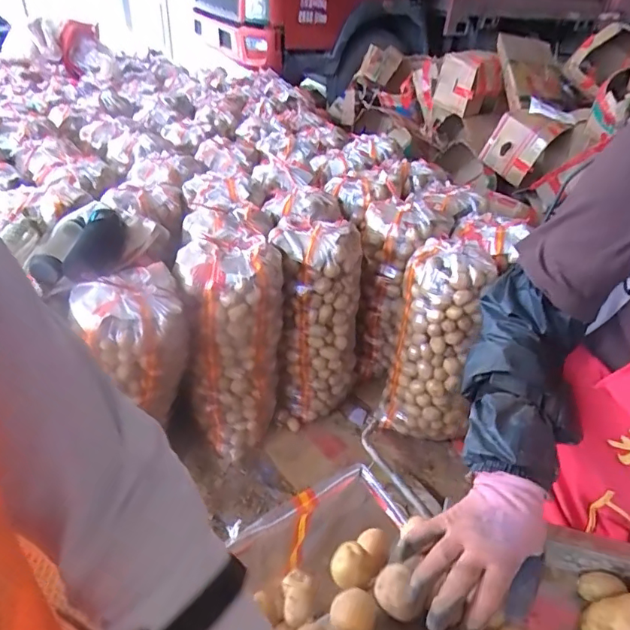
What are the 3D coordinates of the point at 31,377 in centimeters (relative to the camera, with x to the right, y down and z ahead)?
(-14.6, 3.2, 25.7)

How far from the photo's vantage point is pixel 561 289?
0.548 meters

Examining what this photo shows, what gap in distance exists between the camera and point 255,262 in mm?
1252

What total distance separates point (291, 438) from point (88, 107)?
5.405 feet

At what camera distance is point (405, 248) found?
1.531 metres

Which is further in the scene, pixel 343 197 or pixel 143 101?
pixel 143 101

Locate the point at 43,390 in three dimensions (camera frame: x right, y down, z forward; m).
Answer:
(-0.143, 0.040, 0.262)

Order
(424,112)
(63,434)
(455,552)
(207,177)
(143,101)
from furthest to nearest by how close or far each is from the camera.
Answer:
(424,112)
(143,101)
(207,177)
(455,552)
(63,434)

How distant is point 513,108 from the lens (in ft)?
7.389

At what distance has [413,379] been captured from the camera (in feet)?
4.924

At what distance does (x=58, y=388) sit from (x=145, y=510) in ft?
0.296

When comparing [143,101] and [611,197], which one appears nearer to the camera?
[611,197]

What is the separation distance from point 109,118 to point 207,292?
1.194 m

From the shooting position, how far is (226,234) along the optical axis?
134.4 cm

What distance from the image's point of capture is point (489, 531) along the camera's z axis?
47.2cm

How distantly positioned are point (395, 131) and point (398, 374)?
151.1 centimetres

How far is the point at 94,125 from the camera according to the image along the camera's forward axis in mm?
1983

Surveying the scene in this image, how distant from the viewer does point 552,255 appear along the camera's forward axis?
55.9 cm

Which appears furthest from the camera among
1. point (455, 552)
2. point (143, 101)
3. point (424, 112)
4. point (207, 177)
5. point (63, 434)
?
point (424, 112)

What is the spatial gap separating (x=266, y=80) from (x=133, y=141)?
2.891 feet

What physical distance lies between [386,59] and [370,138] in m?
0.454

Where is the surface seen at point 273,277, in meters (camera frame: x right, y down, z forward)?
(-0.106, -0.097, 1.269)
